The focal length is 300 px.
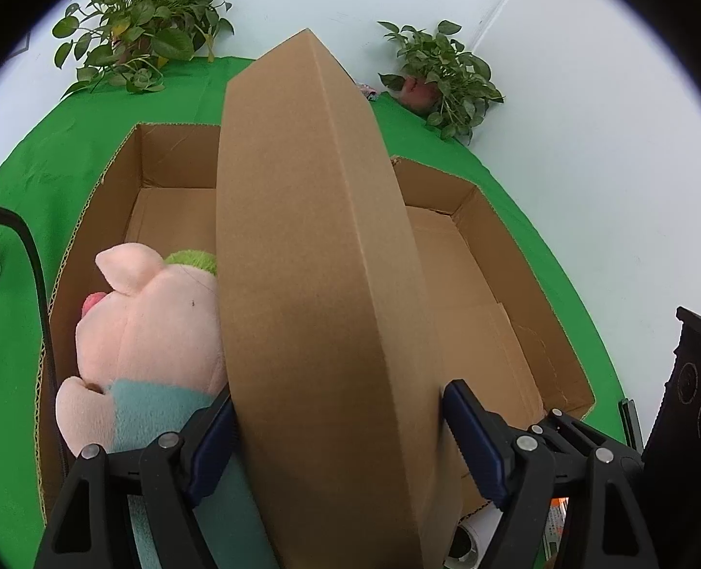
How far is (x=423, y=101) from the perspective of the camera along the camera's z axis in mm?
849

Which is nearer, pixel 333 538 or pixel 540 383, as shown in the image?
pixel 333 538

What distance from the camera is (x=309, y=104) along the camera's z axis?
9.7cm

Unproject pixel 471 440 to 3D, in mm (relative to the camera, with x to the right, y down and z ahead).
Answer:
(39, 49, 81)

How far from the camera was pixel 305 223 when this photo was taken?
87mm

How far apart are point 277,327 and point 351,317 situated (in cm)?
2.4

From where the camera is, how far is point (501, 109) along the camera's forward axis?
77.8 centimetres

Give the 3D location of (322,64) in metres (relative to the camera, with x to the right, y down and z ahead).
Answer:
(-0.012, -0.099, 0.107)

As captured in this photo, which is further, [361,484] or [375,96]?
[375,96]

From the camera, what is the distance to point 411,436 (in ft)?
0.244

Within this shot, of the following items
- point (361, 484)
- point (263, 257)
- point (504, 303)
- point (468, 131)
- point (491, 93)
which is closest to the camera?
point (361, 484)

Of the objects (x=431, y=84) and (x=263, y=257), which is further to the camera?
(x=431, y=84)

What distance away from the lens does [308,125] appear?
94 mm

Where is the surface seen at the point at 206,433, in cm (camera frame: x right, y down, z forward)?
(-4.2, 4.3, 7.2)

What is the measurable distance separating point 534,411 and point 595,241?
1.815ft

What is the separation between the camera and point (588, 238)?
1.910 feet

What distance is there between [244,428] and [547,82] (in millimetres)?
1056

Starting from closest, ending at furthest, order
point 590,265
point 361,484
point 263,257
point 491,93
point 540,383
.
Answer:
point 361,484, point 263,257, point 540,383, point 590,265, point 491,93

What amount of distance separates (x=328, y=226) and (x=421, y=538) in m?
0.098

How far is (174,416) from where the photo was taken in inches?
3.39

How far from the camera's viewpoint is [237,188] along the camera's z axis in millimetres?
101

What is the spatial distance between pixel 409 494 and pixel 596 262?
794 mm

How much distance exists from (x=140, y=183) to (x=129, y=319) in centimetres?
22.9
